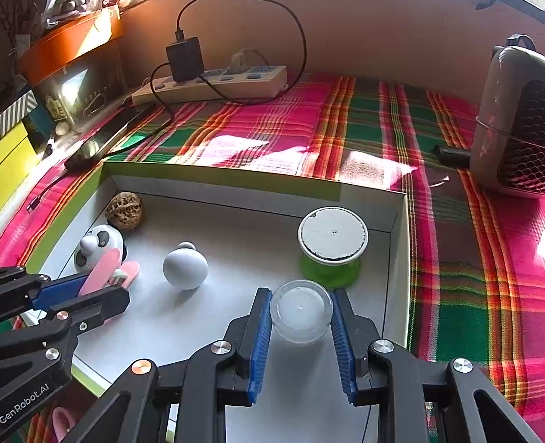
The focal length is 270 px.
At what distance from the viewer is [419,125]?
0.257 metres

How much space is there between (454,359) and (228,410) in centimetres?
10.2

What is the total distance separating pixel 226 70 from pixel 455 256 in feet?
1.299

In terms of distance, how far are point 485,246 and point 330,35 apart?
1.215 feet

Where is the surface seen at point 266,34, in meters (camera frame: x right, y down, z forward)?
(-0.018, -0.312, 0.365)

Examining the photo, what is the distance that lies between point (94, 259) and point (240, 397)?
0.145 metres

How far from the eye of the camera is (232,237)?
17.1cm

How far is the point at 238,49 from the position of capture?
1.306 ft

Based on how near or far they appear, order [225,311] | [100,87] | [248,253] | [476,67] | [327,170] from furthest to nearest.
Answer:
[100,87], [476,67], [327,170], [248,253], [225,311]

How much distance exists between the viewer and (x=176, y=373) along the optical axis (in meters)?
0.068

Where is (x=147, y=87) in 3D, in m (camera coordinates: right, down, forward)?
(-0.223, -0.232, 0.383)

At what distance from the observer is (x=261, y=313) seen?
3.77 inches

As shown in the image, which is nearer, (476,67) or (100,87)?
(476,67)

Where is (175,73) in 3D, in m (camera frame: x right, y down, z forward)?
(-0.157, -0.231, 0.351)

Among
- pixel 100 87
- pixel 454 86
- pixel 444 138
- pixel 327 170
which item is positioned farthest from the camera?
pixel 100 87

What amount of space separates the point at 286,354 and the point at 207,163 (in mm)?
176

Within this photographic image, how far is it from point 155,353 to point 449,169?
27.0 centimetres

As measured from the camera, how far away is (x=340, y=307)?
3.86 inches

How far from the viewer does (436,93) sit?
32.5cm

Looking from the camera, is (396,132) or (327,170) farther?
(396,132)

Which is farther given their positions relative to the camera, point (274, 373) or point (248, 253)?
point (248, 253)

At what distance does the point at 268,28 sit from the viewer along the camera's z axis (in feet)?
1.169

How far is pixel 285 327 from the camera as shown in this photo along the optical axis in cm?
10.5
